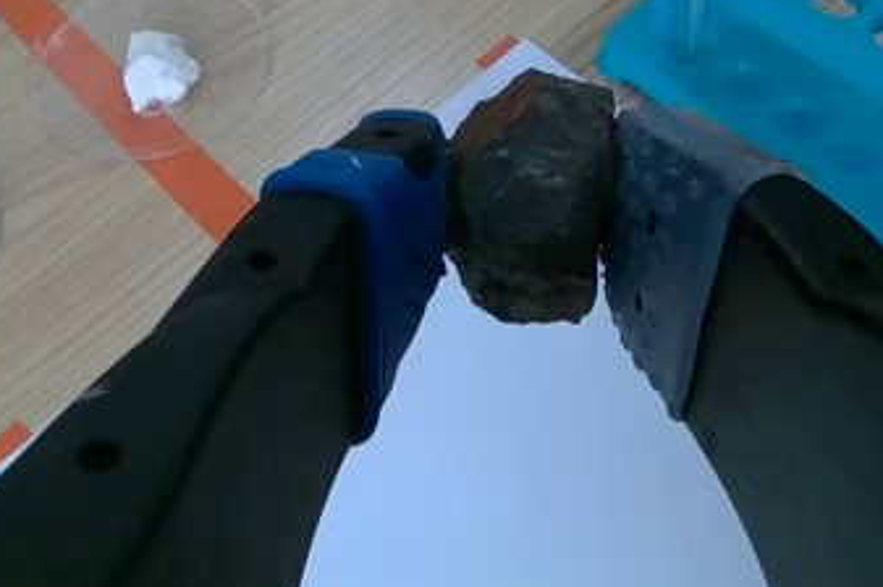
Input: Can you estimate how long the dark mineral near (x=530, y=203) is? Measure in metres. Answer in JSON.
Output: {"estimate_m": 0.035}
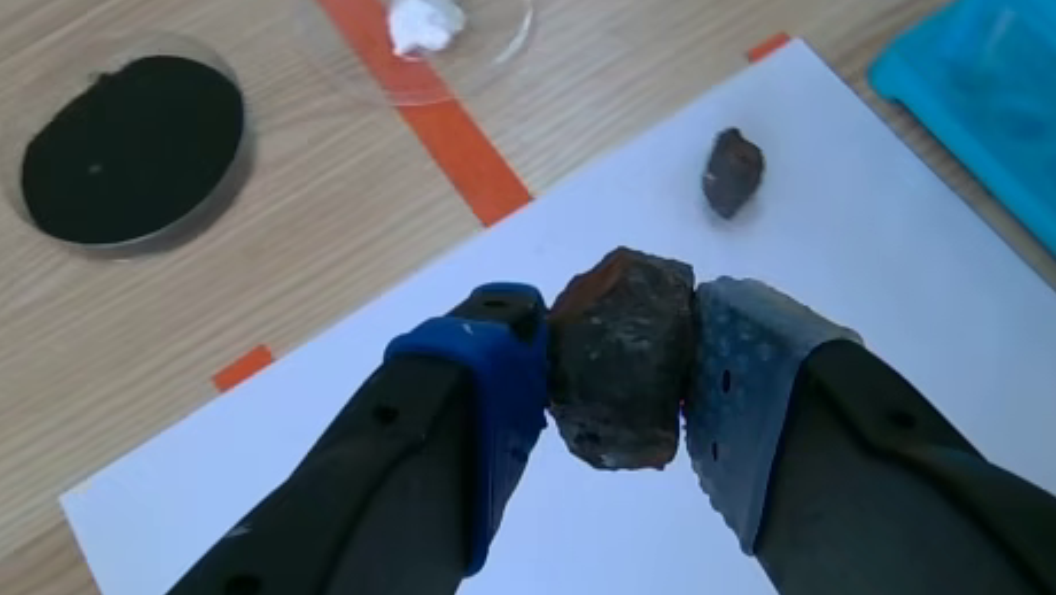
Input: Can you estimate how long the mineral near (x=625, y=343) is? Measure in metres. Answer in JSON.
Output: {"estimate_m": 0.035}
